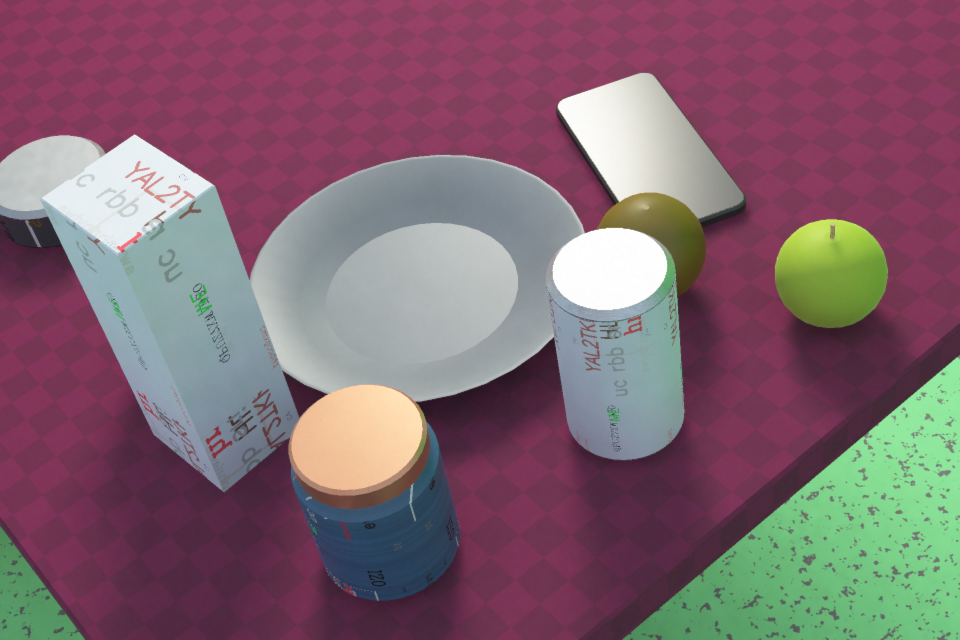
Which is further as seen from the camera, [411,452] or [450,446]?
[450,446]

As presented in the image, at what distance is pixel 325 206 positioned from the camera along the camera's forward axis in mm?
970

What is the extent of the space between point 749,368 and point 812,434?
0.193 feet

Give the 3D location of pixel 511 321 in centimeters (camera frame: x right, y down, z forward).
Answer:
(1.9, 0.1, 89.3)

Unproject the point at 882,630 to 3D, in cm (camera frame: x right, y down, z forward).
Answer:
(42.8, 33.0, 156.9)

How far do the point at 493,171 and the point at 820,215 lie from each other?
0.211 m

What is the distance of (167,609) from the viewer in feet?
2.604

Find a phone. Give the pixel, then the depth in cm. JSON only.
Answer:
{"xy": [648, 147], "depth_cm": 98.0}

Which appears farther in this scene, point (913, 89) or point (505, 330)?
point (913, 89)

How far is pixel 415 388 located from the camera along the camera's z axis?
85.3cm

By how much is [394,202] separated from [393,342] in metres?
0.119

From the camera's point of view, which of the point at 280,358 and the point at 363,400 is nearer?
the point at 363,400

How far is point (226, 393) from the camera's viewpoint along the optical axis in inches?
31.69

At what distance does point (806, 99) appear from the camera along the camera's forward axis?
3.292 feet

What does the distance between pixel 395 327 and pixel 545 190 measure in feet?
0.439

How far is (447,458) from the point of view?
0.837m

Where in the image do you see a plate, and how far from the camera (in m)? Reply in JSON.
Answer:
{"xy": [414, 276], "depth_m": 0.935}

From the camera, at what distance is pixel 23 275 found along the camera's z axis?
0.994 meters

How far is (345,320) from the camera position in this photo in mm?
917
